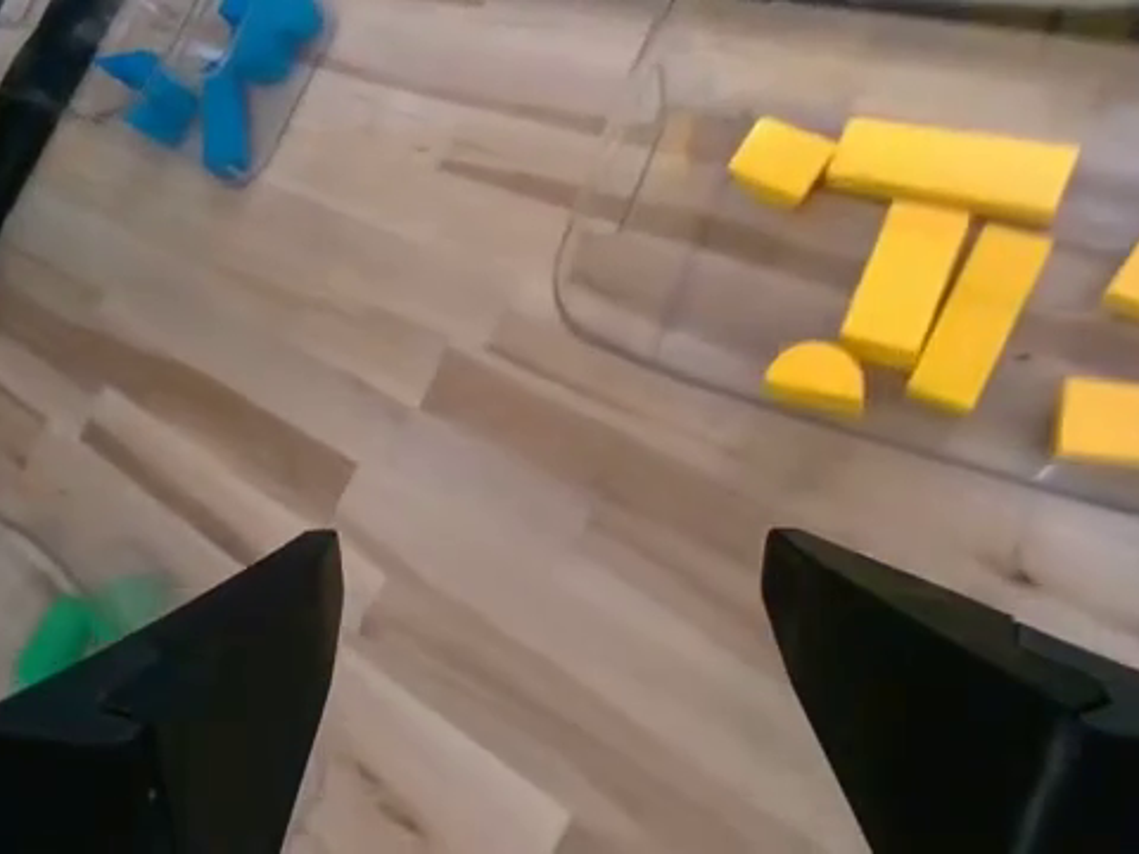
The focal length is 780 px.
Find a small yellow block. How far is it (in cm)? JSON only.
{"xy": [784, 155], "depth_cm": 35.4}
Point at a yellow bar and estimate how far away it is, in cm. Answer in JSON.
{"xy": [993, 174], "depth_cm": 31.8}
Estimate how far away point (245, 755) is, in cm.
7.5
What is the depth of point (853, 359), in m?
0.33
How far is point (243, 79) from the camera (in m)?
0.55
